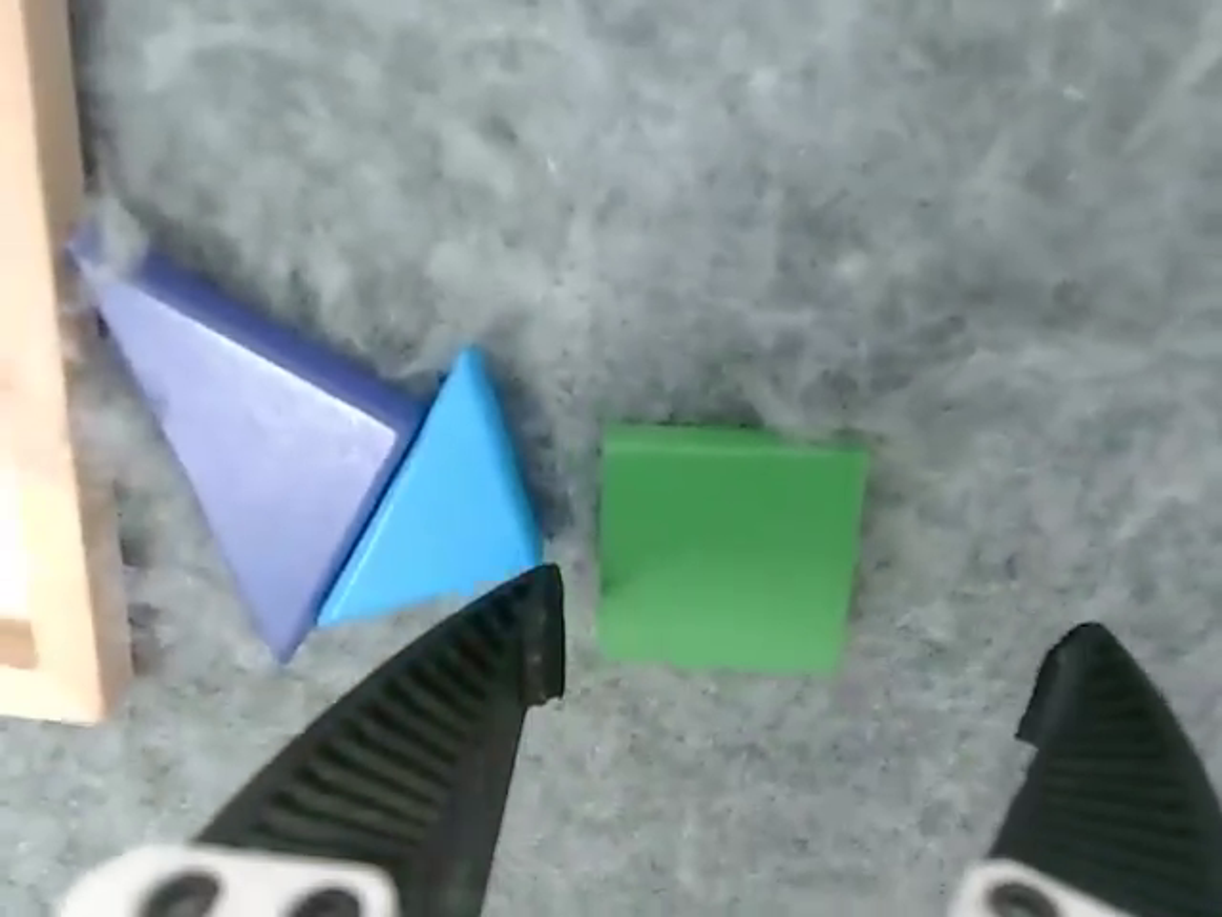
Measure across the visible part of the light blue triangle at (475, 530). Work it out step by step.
True size ≈ 2.4 cm
Opposite edges: (391, 485), (537, 564)
Apparent size = sqrt((537 - 391)^2 + (564 - 485)^2) = 166 px
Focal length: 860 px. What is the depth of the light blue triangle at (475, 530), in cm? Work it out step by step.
Distance = focal length * true size / apparent size = 860 * 2.4 / 166 = 12.4 cm
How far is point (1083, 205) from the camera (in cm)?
11.2
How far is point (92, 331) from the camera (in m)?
0.118
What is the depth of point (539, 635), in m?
0.111
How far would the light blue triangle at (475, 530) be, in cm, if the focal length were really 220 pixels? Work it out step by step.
Distance = focal length * true size / apparent size = 220 * 2.4 / 166 = 3.2 cm
